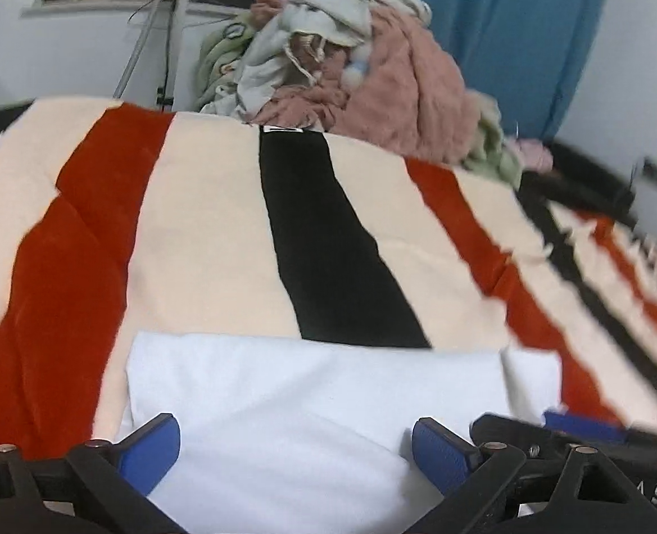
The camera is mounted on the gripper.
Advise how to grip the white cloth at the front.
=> Pinch the fabric firmly but gently.
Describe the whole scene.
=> A white cloth lies in front of the gripper on a plush cover with red, cream and black stripes. Behind it is a pile of pink, green and pale fabrics, with a blue curtain and pale walls in the background.
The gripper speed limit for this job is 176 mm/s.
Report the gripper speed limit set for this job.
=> The gripper speed limit is 176 mm/s.
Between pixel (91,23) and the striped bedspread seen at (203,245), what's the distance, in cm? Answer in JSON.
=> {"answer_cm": 147.7}
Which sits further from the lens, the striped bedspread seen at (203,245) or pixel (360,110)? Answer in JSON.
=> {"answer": "pixel (360,110)"}
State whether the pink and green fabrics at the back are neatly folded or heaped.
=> Heaped in a loose pile.
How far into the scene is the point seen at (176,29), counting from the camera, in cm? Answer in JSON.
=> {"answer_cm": 106.3}
